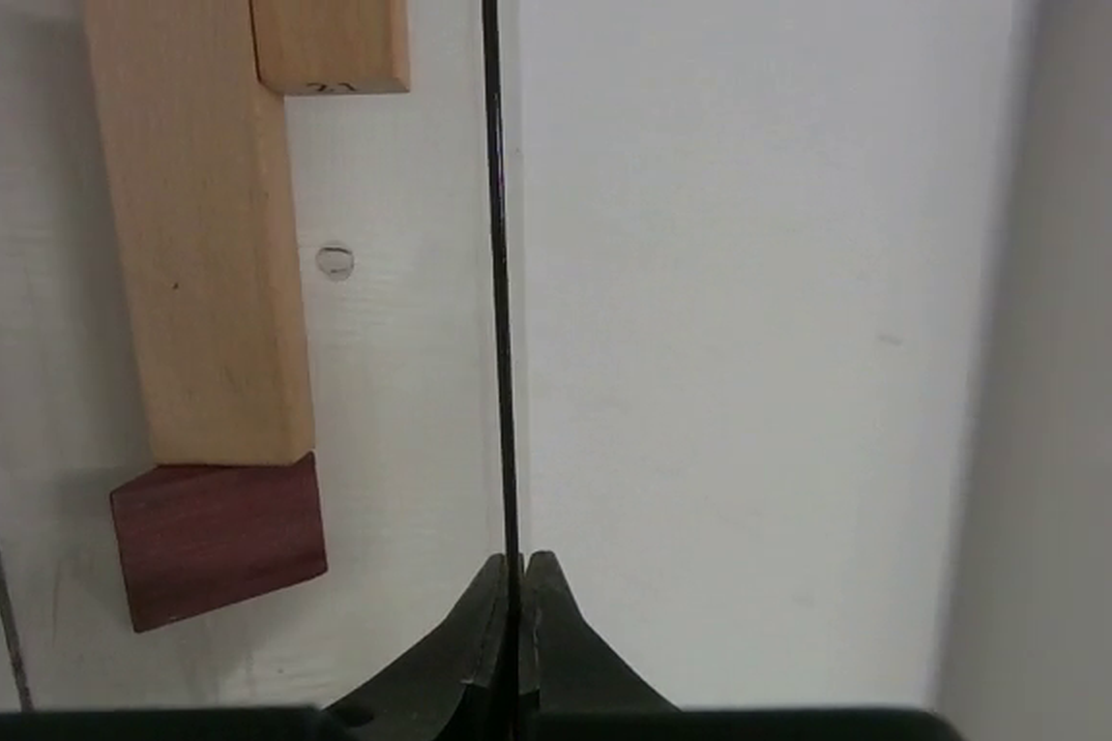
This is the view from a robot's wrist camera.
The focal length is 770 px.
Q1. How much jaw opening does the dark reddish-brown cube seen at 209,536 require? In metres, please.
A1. Probably around 0.041 metres.

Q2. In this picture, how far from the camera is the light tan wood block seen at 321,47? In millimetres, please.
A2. Maybe 149 millimetres.

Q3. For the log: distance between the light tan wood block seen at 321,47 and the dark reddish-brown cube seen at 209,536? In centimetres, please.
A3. Best guess: 10.2 centimetres.

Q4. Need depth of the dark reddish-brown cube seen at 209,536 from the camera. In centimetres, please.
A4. That's 16.2 centimetres.

